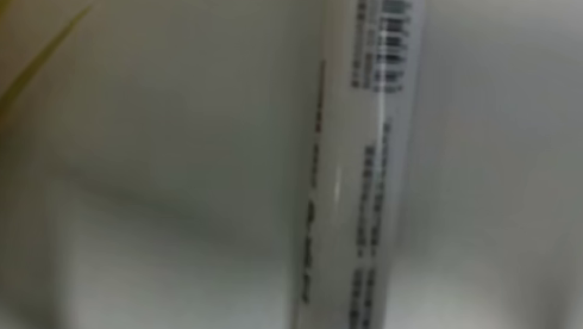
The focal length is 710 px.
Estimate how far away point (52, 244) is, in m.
0.134
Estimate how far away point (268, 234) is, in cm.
13.4
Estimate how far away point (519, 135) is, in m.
0.128
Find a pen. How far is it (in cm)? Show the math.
Position in the image: (350, 250)
Edges: (304, 232), (393, 240)
Size in pixels = √((393 - 304)² + (240 - 232)²) = 89 px
Real size ≈ 1.6 cm
Distance = focal length × real size / size in pixels = 710 × 1.6 / 89 = 12.8 cm
